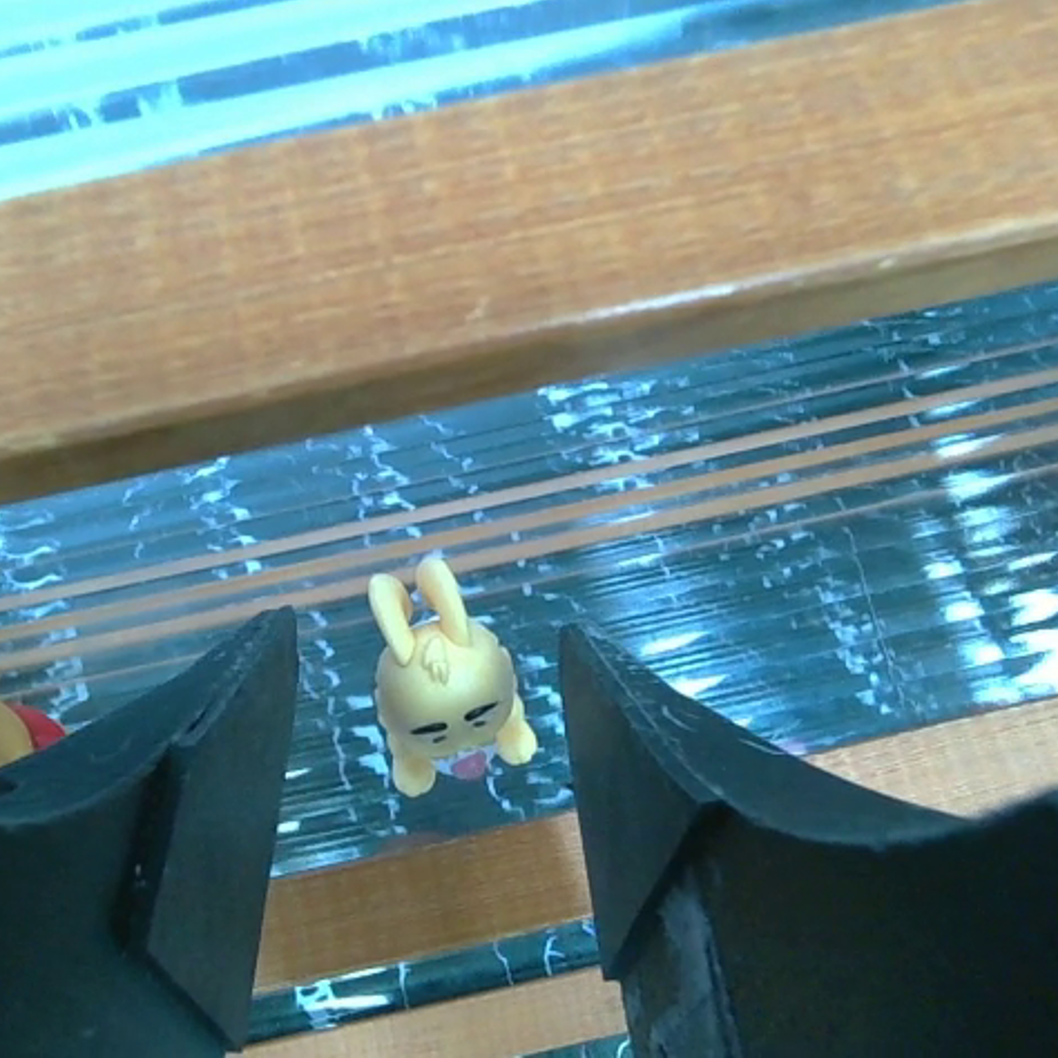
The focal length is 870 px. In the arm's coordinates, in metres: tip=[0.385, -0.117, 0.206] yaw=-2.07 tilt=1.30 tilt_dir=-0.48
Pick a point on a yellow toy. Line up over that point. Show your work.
Yellow toy: at (447, 699)
Where the gripper would land: (431, 643)
Gap right in the image ≈ 0.004 m
Gap up in the image ≈ -0.011 m
Image right, in the arm's axes = (cos(yaw), sin(yaw)) = (cos(-2.07), sin(-2.07)) = (-0.479, -0.878)
Image up, in the arm's axes = (-sin(yaw), cos(yaw)) = (0.878, -0.479)
Move = gap right × image right + gap up × image up = 0.004 × (-0.479, -0.878) + (-0.011) × (0.878, -0.479) = (-0.012, 0.002) m
Goal = tip + move = (0.385, -0.117) + (-0.012, 0.002) = (0.373, -0.115) m
Distance to move = √((-0.012)² + 0.002²) = 0.012 m
Already lined up (within 0.02 m)? 0.012 < 0.02, so yes
